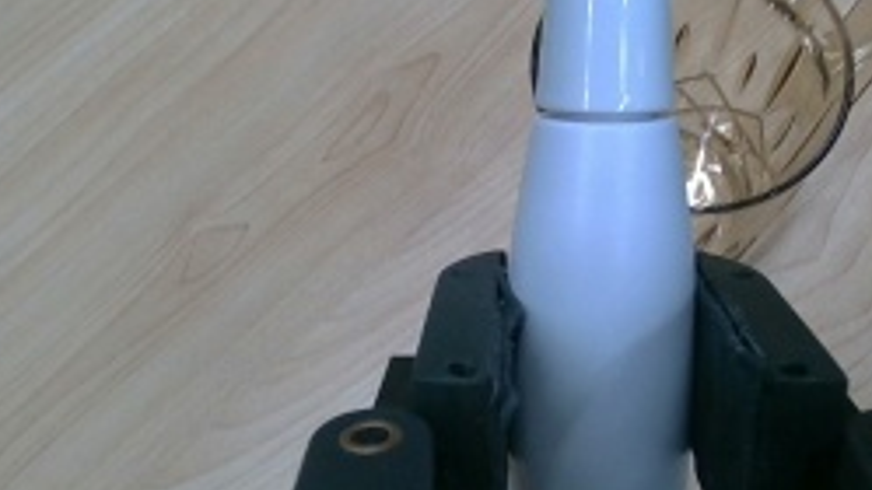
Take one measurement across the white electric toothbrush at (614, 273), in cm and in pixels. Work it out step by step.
Physical size ≈ 2.2 cm
Opposite edges: (513, 273), (691, 273)
Apparent size = 691 − 513 = 178 px
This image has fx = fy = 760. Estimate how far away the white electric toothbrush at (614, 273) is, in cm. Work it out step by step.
Distance = focal length × physical size / apparent size = 760 × 2.2 / 178 = 9.4 cm
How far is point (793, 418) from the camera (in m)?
0.075
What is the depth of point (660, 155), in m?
0.089
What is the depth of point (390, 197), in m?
0.287
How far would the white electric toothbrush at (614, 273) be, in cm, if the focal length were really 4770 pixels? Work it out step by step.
Distance = focal length × physical size / apparent size = 4770 × 2.2 / 178 = 59.0 cm
